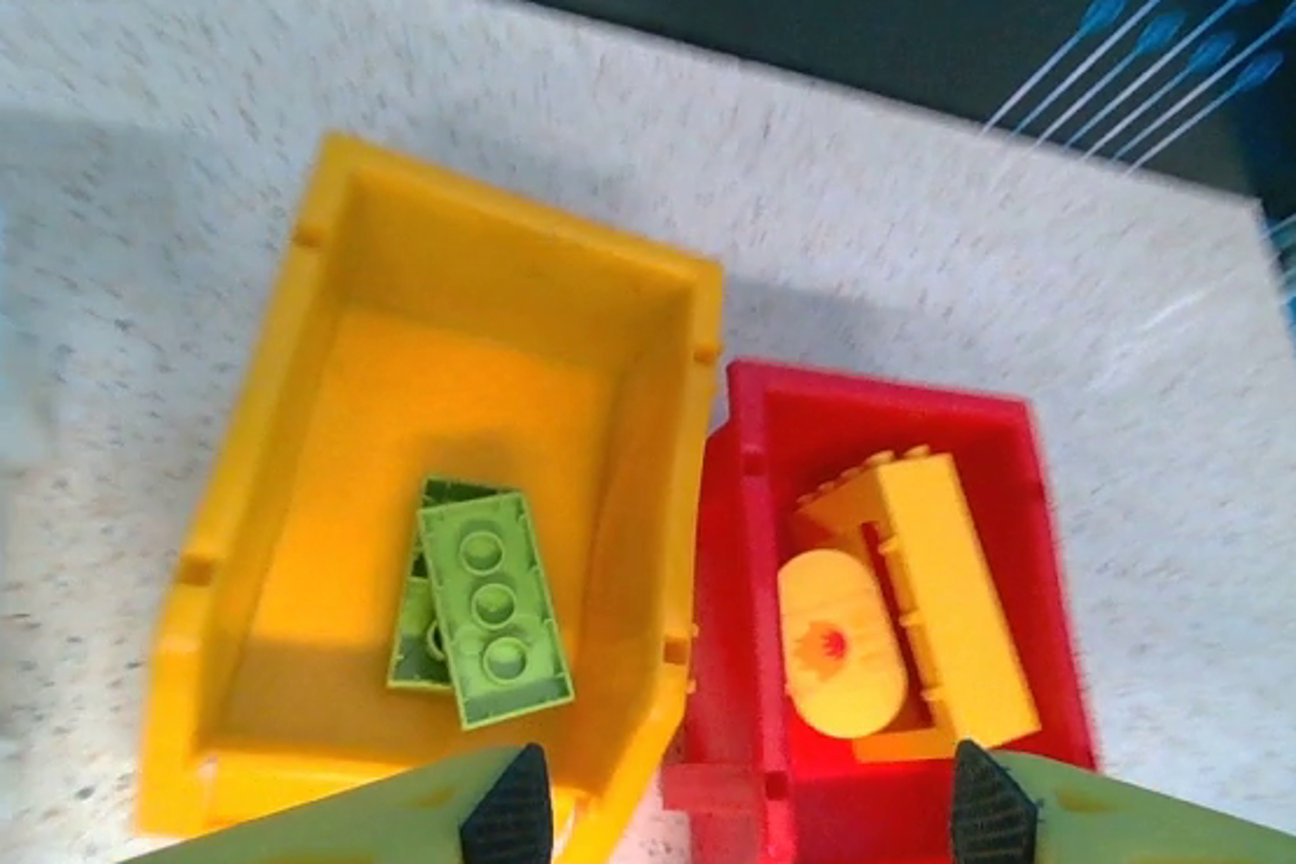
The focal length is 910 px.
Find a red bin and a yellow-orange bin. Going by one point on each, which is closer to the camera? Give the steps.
Red bin: at (748, 603), depth ≈ 25.5 cm
Yellow-orange bin: at (239, 538), depth ≈ 20.9 cm
Comparison: 20.9 < 25.5
Answer: yellow-orange bin
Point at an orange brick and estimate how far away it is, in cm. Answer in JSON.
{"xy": [939, 570], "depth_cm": 29.9}
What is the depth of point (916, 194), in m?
0.451
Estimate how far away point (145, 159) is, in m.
0.296
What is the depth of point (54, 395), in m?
0.263
